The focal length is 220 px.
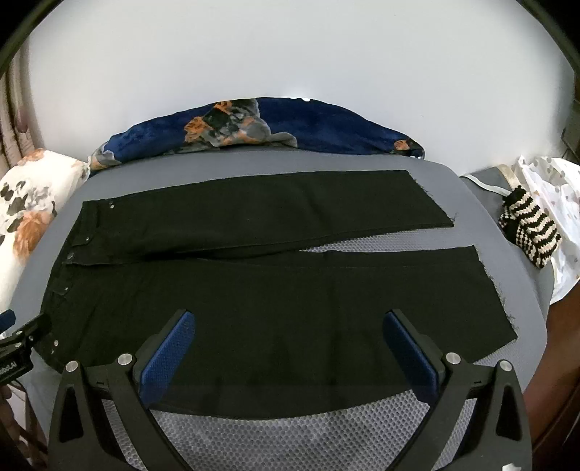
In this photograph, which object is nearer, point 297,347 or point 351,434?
point 351,434

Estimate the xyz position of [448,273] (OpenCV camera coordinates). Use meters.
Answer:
(0.244, 0.042, 0.279)

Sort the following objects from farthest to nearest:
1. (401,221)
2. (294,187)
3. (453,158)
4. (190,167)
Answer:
(453,158) > (190,167) > (294,187) > (401,221)

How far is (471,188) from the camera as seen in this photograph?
0.57 m

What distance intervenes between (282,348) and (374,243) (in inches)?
8.05

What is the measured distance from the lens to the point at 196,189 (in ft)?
1.31

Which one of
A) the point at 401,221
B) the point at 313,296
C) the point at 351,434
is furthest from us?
the point at 401,221

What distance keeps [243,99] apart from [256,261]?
432mm

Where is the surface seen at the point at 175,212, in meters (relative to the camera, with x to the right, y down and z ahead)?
(-0.196, -0.058, 0.350)

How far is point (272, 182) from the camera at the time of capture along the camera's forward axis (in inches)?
16.53

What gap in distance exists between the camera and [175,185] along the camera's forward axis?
0.42m

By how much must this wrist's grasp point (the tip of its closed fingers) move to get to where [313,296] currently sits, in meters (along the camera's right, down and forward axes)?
(0.028, 0.023, 0.132)

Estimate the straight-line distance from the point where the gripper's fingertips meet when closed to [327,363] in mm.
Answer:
120

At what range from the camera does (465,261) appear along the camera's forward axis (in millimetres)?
295

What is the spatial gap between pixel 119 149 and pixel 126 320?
1.753ft

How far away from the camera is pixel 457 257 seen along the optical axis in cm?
30.1

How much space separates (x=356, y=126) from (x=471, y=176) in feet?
1.72

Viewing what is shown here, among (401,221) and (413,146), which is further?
(413,146)

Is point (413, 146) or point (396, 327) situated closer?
point (396, 327)

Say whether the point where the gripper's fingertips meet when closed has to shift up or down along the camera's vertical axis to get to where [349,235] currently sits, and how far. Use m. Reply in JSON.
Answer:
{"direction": "up", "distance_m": 0.052}

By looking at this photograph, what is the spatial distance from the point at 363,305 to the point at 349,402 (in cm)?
11.6

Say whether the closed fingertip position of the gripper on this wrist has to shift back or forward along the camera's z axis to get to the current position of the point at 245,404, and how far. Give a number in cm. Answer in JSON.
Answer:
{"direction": "forward", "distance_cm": 4.5}

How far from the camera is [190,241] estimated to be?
28.8 centimetres

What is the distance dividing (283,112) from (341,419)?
1.891 feet

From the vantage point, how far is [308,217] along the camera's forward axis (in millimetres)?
352

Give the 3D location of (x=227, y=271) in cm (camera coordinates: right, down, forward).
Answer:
(-7.9, 3.3, 28.0)

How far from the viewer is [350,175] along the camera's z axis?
0.45 m
